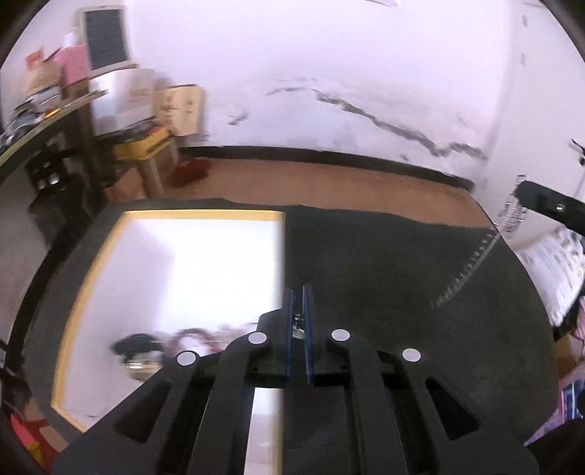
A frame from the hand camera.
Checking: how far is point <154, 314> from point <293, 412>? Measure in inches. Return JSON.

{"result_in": 9.3}

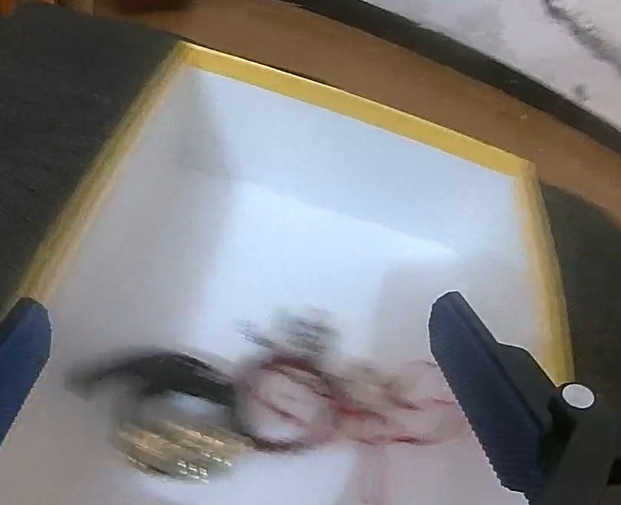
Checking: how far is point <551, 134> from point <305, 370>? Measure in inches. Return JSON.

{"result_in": 62.4}

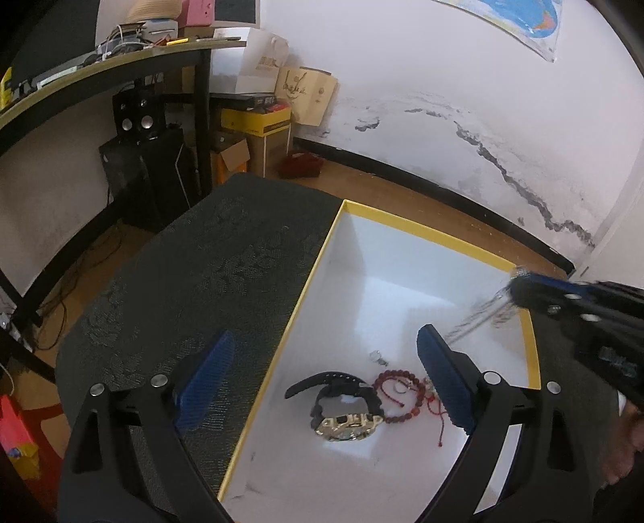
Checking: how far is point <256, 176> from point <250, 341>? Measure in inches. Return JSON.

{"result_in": 13.9}

